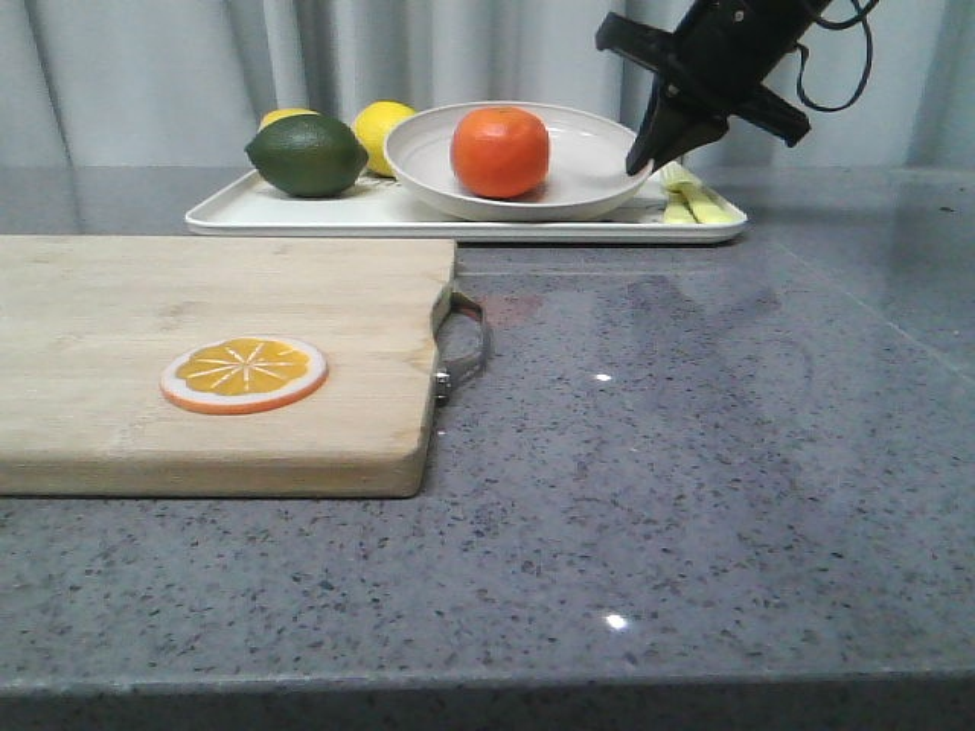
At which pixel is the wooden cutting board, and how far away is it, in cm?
(249, 399), 24.7 cm
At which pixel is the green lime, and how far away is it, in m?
(293, 157), 0.572 m
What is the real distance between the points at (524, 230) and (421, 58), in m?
0.43
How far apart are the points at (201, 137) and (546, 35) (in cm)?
35.3
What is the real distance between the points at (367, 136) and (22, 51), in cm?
34.4
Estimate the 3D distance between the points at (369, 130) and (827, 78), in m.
0.48
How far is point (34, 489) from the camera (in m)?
0.23
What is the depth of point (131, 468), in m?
0.23
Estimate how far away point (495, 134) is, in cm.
49.6
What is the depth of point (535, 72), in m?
0.75
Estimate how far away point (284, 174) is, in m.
0.58
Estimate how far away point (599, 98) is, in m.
0.73
